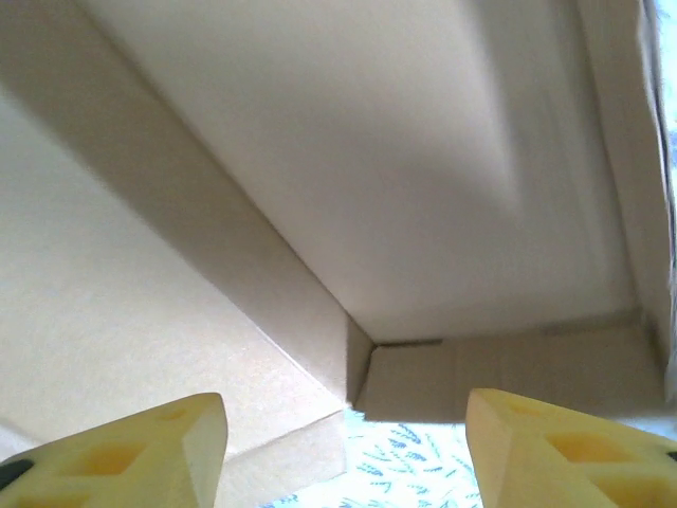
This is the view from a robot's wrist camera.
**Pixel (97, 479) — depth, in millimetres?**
59

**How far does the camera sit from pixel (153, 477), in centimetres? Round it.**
6

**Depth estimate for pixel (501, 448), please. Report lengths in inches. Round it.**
3

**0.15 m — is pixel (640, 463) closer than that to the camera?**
Yes.

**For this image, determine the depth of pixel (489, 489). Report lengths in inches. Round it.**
3

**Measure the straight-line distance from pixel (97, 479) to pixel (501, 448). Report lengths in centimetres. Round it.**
7

